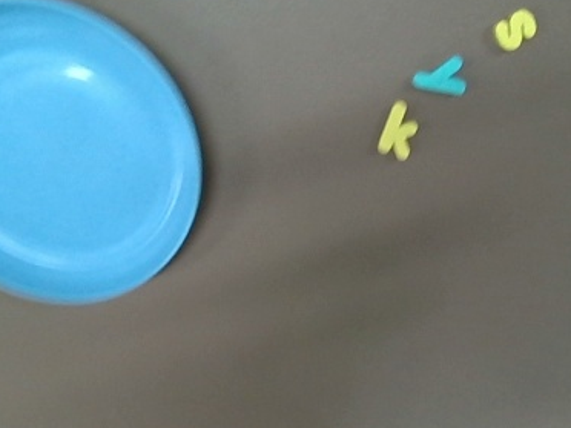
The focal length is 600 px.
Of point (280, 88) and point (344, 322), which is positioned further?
point (344, 322)

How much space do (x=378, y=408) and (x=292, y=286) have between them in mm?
131

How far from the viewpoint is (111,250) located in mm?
431

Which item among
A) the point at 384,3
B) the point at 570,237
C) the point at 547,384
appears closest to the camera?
the point at 384,3

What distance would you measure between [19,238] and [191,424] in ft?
0.65

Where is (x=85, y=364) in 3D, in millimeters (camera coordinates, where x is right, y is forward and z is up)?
(-158, 470, -120)

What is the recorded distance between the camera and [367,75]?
39.8 cm

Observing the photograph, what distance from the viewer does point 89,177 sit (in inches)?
16.53

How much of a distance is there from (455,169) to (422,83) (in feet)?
0.21

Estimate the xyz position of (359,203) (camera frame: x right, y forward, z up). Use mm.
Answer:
(53, 423, 7)

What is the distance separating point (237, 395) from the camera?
474 mm

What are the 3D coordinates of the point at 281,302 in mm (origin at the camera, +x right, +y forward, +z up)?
(-2, 448, -68)

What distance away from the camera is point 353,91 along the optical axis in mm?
401

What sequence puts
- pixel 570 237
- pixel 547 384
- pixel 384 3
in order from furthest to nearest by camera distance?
1. pixel 547 384
2. pixel 570 237
3. pixel 384 3

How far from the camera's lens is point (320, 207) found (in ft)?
1.40

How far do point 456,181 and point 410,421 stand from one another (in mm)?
205

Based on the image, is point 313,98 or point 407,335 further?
point 407,335

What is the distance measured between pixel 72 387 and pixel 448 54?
1.242 feet

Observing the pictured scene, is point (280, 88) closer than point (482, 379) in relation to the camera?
Yes

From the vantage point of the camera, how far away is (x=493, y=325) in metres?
0.45

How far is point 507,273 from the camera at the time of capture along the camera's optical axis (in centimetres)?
43.5

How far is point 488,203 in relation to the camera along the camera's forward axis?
420 mm

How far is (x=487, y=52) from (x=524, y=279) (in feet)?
0.55
